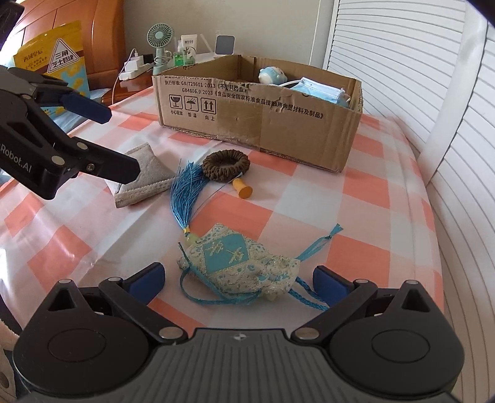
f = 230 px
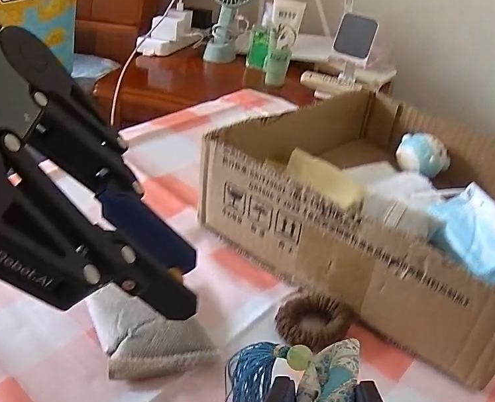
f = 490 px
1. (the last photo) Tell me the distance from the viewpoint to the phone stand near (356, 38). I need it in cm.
roughly 81.7 centimetres
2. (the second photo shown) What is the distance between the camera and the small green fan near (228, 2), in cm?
roughly 89.2 centimetres
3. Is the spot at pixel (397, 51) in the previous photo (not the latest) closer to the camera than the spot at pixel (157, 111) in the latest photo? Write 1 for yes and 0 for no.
1
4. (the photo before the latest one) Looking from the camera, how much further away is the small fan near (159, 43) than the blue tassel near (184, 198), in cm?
roughly 44.6 centimetres
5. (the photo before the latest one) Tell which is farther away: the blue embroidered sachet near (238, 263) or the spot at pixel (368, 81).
the spot at pixel (368, 81)
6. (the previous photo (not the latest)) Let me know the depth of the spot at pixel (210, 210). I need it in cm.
roughly 19.9 centimetres
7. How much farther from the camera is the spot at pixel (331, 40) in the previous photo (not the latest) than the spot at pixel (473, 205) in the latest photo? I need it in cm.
33.2 centimetres
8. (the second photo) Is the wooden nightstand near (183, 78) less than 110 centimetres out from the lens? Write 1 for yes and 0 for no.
1
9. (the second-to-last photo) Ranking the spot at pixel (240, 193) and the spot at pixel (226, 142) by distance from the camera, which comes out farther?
the spot at pixel (226, 142)
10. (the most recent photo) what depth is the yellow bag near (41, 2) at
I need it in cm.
roughly 75.0 centimetres
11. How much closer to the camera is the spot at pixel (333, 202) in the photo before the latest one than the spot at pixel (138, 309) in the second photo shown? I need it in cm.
8.7 centimetres
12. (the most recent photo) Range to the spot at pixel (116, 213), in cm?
roughly 21.3 centimetres
